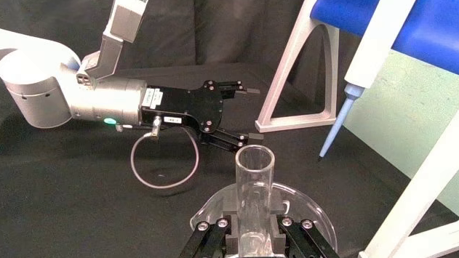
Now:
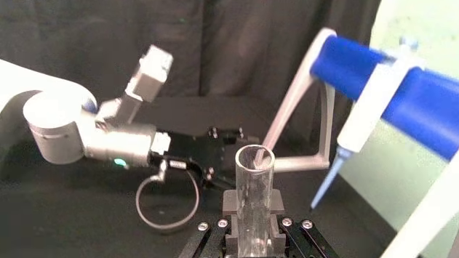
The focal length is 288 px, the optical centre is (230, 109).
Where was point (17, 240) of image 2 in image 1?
[8, 210]
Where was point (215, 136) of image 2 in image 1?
[212, 88]
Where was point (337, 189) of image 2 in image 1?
[345, 144]
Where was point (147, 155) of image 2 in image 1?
[138, 112]
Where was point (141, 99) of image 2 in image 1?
[121, 40]
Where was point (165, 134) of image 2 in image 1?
[157, 89]
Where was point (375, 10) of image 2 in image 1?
out of view
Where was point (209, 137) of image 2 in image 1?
[204, 89]
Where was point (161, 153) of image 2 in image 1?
[153, 108]
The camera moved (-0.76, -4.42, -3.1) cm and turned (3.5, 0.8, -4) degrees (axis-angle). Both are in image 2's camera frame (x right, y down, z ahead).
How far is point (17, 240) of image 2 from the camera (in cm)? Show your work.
In image 1: (8, 210)
Lens distortion: small
With the camera's turn undone = (8, 210) rotated by (-3.5, -0.8, 4) degrees = (-11, 215)
Parallax in x = -11 - 17 = -28 px
Pixels from centre = -11 - 230 = -241 px
Depth = (focal length * move right - pixels from centre * move ahead) / parallax = (288 * (-0.76) - (-241) * (-3.1)) / (-28) = (-218.88 - 747.1) / (-28) = -965.98 / (-28) = 34.5 cm
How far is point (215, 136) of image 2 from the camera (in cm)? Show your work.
In image 1: (212, 88)
Lens distortion: small
With the camera's turn undone = (212, 88) rotated by (-3.5, -0.8, 4) degrees = (209, 104)
Parallax in y = 104 - 136 = -32 px
Pixels from centre = 104 - 109 = -5 px
Depth = (focal length * move down - pixels from centre * move ahead) / parallax = (288 * (-4.42) - (-5) * (-3.1)) / (-32) = (-1272.96 - 15.5) / (-32) = -1288.46 / (-32) = 40.3 cm
